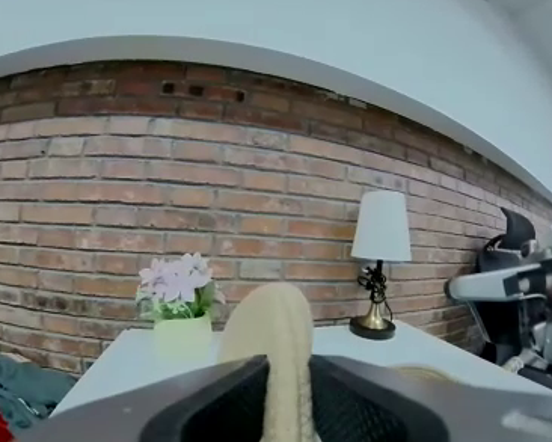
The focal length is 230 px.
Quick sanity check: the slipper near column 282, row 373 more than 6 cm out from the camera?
yes
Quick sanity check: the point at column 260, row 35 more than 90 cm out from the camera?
no
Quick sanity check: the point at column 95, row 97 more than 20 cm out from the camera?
yes
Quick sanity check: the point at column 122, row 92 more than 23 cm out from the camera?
yes
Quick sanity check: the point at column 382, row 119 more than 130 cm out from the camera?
no
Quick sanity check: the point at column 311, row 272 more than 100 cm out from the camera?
no
